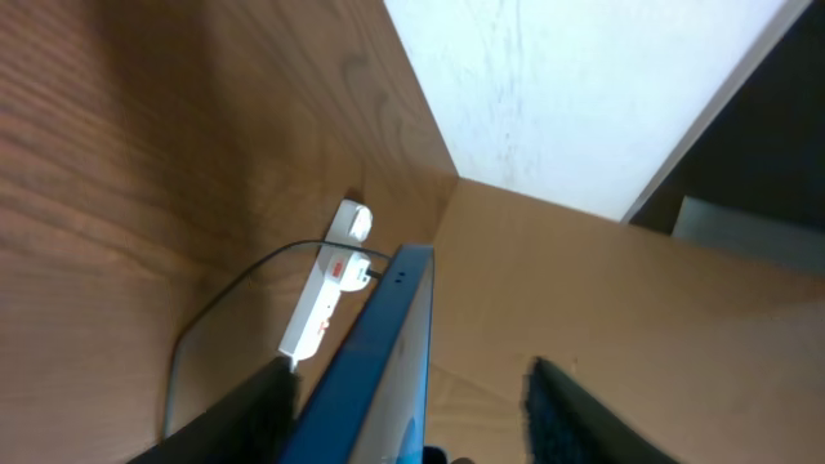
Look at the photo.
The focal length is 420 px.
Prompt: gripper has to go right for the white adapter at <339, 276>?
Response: No

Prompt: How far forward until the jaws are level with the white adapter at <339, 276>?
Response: 35 centimeters forward.

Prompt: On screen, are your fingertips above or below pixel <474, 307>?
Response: Below.

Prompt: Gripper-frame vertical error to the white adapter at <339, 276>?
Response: 19 centimeters down.

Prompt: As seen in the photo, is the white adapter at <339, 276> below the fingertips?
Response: No.

